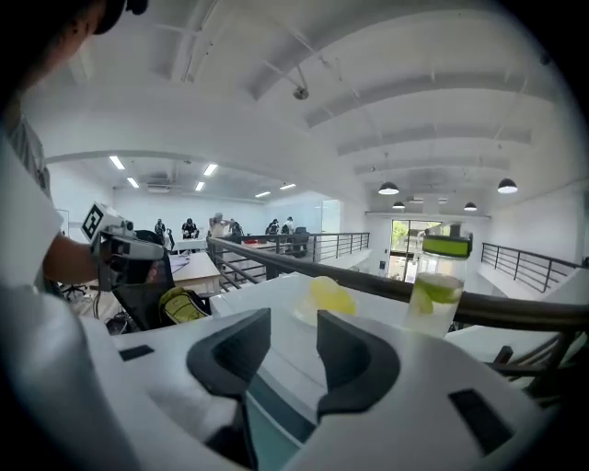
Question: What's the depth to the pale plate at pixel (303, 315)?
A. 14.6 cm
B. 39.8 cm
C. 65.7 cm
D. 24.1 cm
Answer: D

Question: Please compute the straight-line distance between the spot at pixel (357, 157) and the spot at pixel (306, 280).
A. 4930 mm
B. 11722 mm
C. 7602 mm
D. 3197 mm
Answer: A

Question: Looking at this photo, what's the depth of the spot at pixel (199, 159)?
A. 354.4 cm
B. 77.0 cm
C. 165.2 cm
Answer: C

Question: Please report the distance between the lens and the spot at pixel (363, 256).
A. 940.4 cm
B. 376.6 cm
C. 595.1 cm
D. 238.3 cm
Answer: C

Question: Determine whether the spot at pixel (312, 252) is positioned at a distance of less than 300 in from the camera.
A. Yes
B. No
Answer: A

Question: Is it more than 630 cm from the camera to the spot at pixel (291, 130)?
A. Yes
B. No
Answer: B

